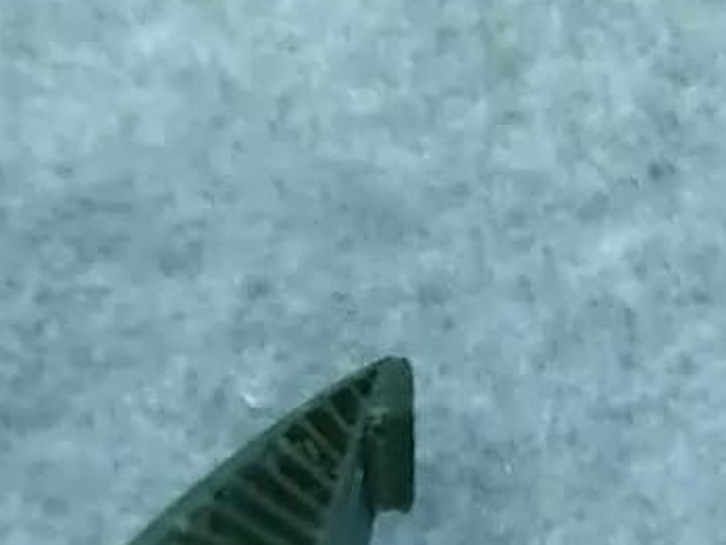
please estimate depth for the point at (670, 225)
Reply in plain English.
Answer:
The camera is 12.9 centimeters from the point at (670, 225).
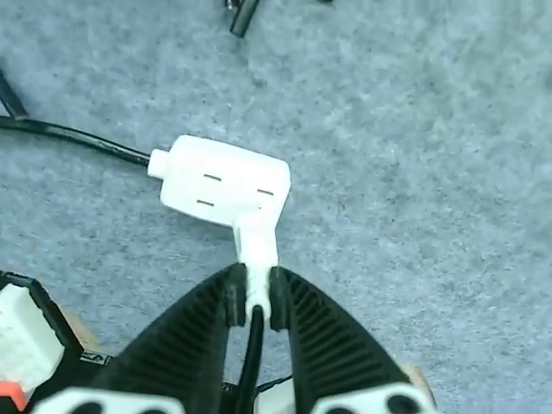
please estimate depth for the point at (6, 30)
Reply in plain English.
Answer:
The camera is 13.9 centimeters from the point at (6, 30).
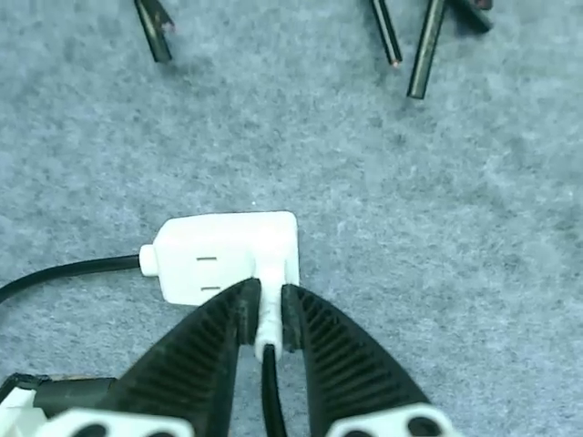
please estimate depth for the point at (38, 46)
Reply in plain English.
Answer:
The camera is 10.6 centimeters from the point at (38, 46).
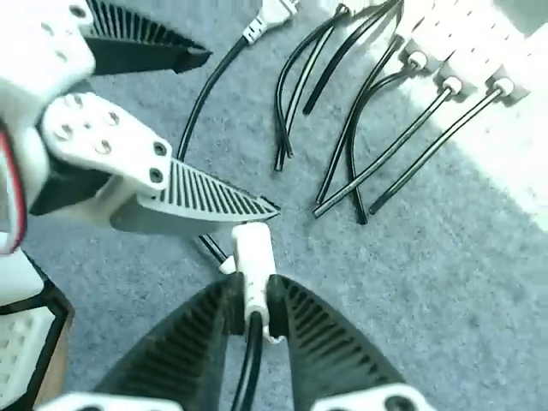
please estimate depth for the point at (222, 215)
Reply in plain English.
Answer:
The camera is 15.4 centimeters from the point at (222, 215).
